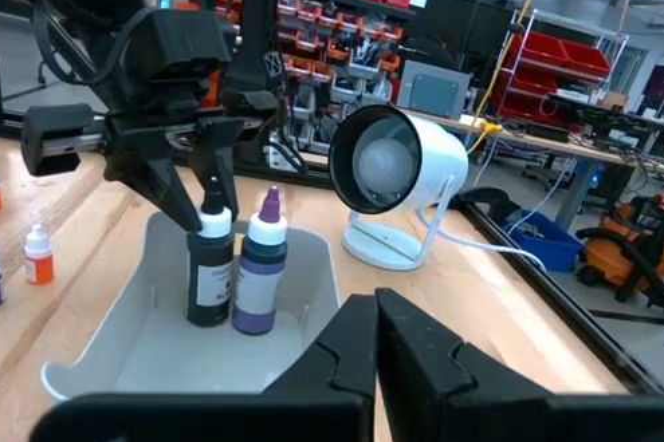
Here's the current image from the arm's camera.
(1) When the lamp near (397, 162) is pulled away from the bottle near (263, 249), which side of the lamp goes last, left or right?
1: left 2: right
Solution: 1
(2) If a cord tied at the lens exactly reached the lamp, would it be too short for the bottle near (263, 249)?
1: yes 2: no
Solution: 2
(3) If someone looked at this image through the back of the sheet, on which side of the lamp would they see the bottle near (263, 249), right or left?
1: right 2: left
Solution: 1
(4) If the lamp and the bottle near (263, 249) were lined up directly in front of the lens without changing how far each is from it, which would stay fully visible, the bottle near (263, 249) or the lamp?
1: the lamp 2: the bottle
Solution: 2
